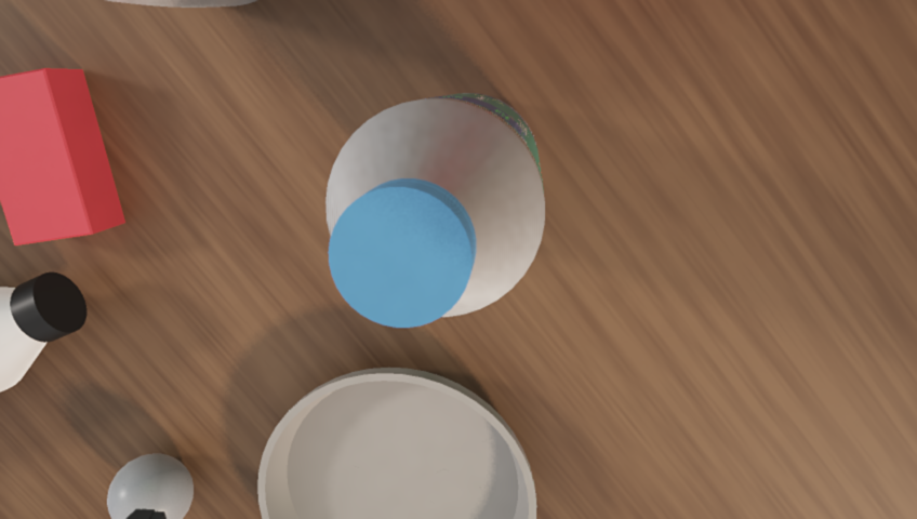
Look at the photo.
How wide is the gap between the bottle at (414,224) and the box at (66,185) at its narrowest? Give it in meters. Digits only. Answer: 0.139
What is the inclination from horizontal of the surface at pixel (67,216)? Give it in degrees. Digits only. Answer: 0
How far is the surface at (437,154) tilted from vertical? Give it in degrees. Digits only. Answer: 28
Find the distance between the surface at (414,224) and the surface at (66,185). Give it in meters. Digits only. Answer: 0.232
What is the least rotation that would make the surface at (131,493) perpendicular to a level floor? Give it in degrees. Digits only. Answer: 55
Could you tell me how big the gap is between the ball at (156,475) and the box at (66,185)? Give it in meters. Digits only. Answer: 0.116
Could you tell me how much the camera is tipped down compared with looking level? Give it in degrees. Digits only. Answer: 75
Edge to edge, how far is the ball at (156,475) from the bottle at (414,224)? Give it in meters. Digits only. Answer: 0.179
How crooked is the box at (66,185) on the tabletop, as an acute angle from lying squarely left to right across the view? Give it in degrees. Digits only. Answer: 81
